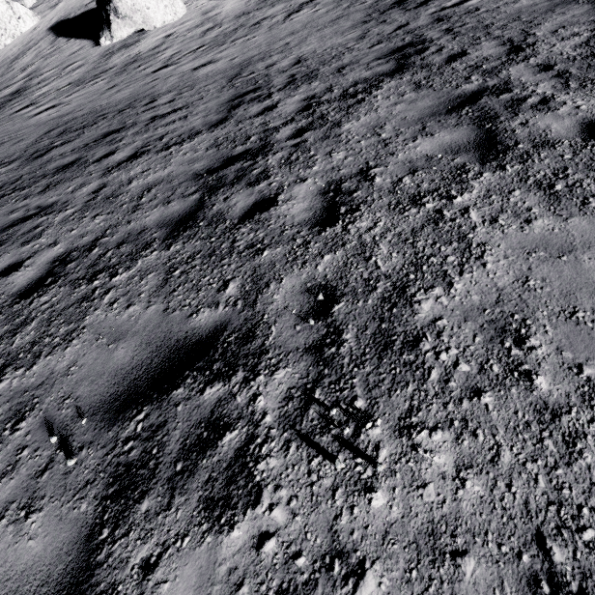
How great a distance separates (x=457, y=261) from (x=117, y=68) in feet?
66.9

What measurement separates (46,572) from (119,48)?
25115 millimetres

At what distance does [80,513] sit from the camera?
2.09 m

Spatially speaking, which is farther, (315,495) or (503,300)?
(503,300)

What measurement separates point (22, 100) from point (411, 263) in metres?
23.4

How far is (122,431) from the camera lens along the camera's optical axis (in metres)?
2.42

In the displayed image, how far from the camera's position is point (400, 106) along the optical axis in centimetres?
533

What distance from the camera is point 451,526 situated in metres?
1.60

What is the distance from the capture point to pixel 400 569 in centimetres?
154

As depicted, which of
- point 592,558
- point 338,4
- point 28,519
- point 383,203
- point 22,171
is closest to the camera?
point 592,558

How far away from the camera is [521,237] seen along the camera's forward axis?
2.74 m

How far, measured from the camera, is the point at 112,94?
493 inches

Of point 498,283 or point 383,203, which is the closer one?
point 498,283

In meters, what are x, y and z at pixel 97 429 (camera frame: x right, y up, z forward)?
(-1.60, -1.05, 2.48)

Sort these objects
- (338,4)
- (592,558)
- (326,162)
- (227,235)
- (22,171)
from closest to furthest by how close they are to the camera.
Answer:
(592,558)
(227,235)
(326,162)
(22,171)
(338,4)

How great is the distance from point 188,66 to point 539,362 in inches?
616

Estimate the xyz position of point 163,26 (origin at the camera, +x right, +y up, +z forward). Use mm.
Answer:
(-8302, 16861, 19029)

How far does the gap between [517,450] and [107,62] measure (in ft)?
78.8

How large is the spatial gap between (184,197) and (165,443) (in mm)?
3917

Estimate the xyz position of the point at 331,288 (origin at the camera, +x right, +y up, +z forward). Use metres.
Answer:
(0.32, 0.09, 2.85)

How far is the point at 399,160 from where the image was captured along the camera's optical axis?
4114 mm

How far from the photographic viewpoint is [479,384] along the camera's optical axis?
6.57 feet
